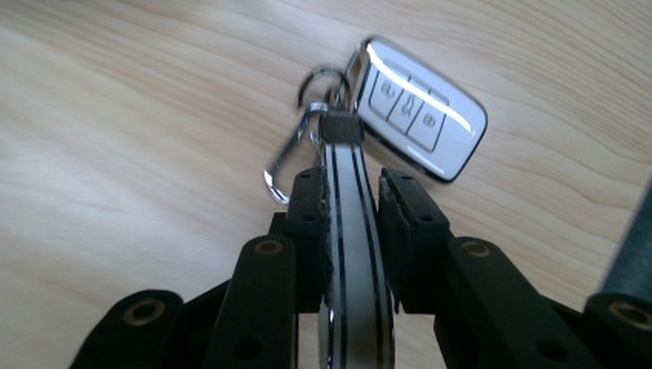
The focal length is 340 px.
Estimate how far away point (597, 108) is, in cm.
16.8
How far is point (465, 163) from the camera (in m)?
0.145
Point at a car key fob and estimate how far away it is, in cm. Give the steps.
Position in the image: (417, 111)
Edge pixels: (349, 66), (474, 150)
Apparent size = sqrt((474 - 349)**2 + (150 - 66)**2) = 151 px
Real size ~ 6.6 cm
Distance = focal length * real size / apparent size = 340 * 6.6 / 151 = 14.9 cm
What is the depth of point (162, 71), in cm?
14.2
